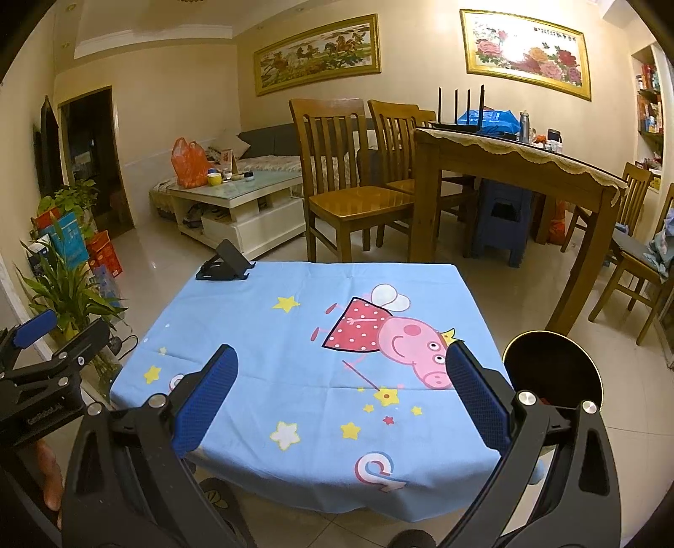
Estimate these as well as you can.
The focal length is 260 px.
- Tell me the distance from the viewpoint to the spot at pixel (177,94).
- It's 2.336 m away.
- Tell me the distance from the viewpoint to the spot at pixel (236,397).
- It's 0.309 m away.
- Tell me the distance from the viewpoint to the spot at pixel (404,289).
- It's 0.501 m away.
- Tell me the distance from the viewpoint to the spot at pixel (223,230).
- It's 1.492 m away.
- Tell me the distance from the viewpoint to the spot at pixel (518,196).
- It's 1.207 m away.
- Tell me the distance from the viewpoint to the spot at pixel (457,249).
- It's 1.610 m away.
